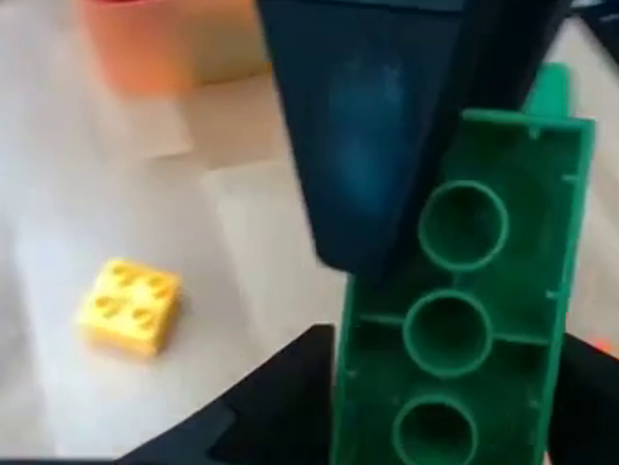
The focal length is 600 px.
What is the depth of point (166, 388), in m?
0.259
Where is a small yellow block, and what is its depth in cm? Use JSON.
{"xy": [129, 307], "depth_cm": 25.6}
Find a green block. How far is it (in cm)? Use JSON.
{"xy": [452, 335], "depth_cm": 9.1}
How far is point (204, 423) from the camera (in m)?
0.069
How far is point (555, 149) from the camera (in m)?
0.084
